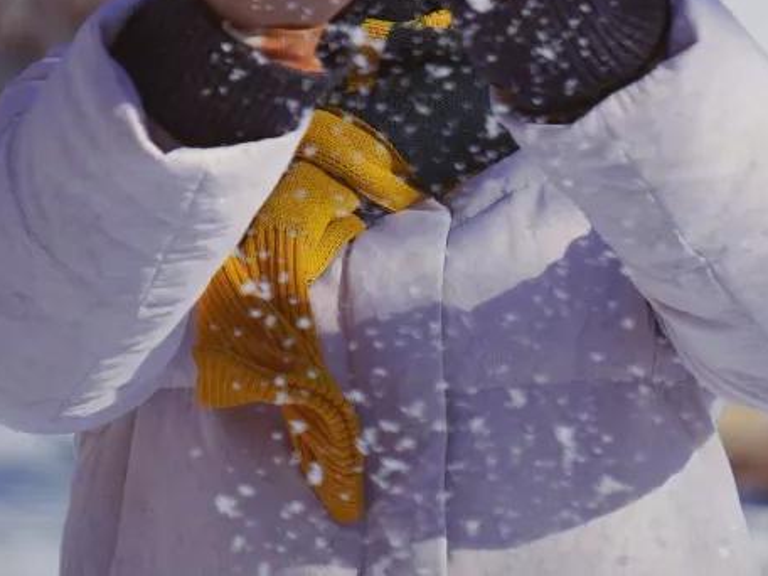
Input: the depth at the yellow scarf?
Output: 1.58 metres
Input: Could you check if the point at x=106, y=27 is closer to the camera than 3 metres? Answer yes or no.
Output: yes
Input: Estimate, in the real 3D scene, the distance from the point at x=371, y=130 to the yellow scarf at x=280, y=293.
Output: 0.11 metres
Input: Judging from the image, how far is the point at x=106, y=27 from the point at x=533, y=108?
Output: 0.22 metres
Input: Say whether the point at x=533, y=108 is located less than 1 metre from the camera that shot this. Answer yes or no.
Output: no
